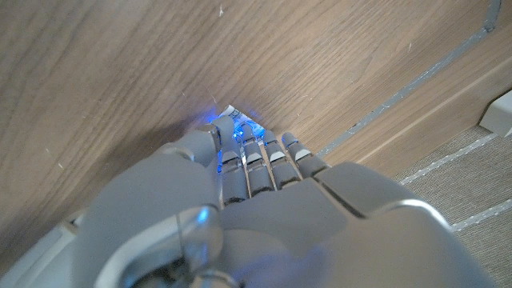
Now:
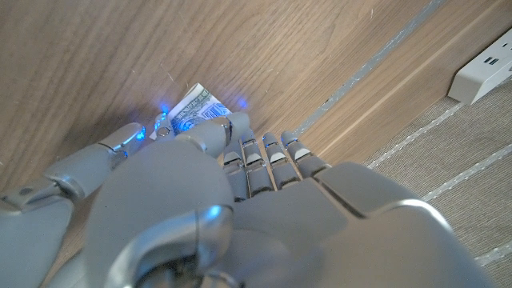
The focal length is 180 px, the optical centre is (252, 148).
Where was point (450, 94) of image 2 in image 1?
[482, 124]
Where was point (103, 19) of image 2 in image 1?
[166, 51]
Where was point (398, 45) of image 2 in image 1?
[433, 76]
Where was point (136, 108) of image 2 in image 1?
[180, 125]
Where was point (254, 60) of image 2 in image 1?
[291, 87]
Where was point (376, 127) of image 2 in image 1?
[400, 151]
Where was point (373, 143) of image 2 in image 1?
[395, 166]
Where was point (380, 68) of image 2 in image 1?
[411, 96]
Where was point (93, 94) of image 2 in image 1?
[146, 112]
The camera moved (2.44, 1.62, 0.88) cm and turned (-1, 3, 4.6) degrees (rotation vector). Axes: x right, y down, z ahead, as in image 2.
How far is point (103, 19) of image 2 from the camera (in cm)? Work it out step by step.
Match in image 1: (166, 51)
Lens distortion: small, but non-square pixels can throw off triangulation
Depth by eye: about 12.2 cm
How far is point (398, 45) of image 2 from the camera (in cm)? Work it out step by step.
Match in image 1: (433, 76)
Lens distortion: small, but non-square pixels can throw off triangulation
Depth by eye: about 24.3 cm
